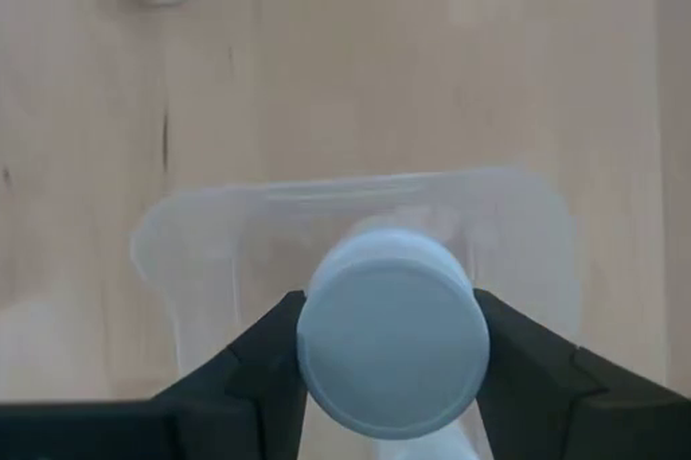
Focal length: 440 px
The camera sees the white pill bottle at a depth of 0.080 m.
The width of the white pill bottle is 0.035 m.
